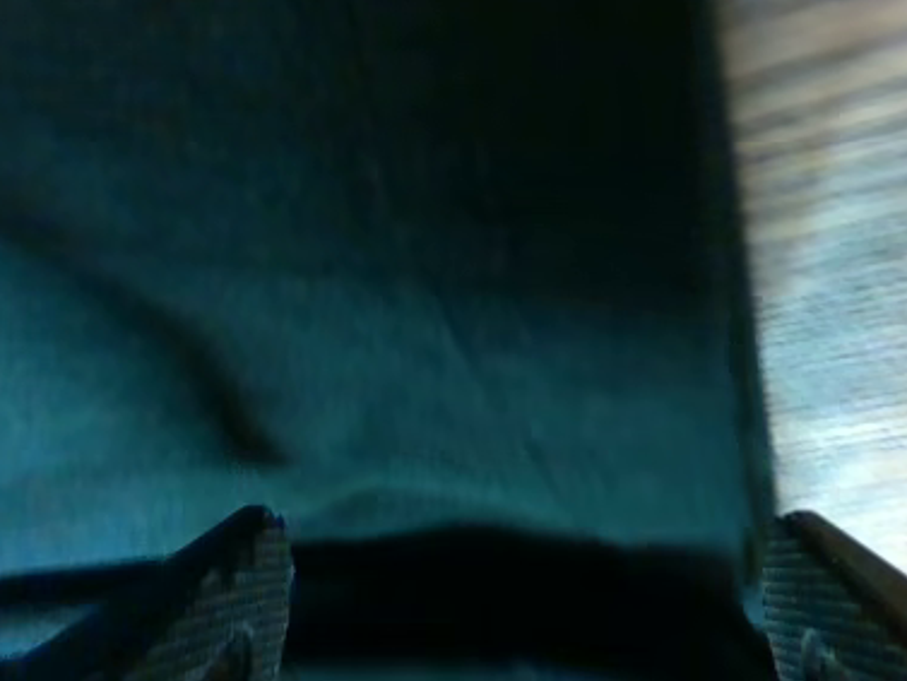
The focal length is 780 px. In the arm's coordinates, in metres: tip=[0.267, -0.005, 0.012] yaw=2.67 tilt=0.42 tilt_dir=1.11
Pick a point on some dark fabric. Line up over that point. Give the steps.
Dark fabric: at (239, 193)
Going straight down, the gripper lands at: (523, 405)
Error right in the picture ≈ -0.029 m
Error up in the picture ≈ 0.039 m
Picture right, in the arm's axes = (cos(yaw), sin(yaw)) = (cos(2.67), sin(2.67)) = (-0.891, 0.454)
Picture up, in the arm's axes = (-sin(yaw), cos(yaw)) = (-0.454, -0.891)
Move = error right × picture right + error up × picture up = -0.029 × (-0.891, 0.454) + 0.039 × (-0.454, -0.891) = (0.008, -0.048) m
Goal = tip + move = (0.267, -0.005) + (0.008, -0.048) = (0.275, -0.053) m
Distance to move = √(0.008² + (-0.048)²) = 0.049 m
Lined up already (within 0.02 m)? 0.049 ≥ 0.02, so no
